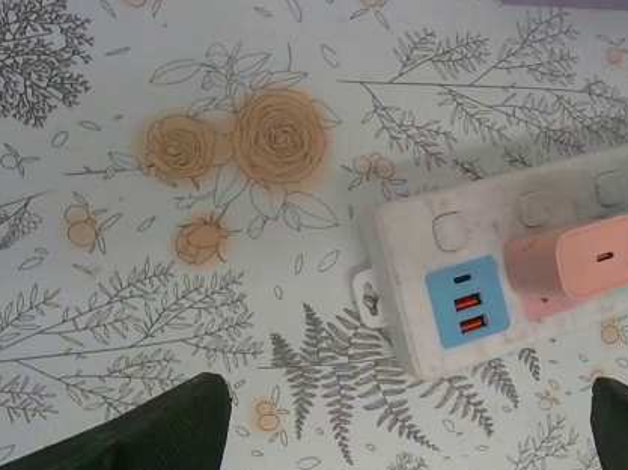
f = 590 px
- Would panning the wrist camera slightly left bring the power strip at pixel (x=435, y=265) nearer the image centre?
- no
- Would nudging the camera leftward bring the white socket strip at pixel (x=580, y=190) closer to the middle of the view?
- no
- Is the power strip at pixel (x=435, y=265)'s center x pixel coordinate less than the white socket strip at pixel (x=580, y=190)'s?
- yes
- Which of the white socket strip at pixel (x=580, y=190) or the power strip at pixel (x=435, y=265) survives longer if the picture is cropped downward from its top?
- the power strip
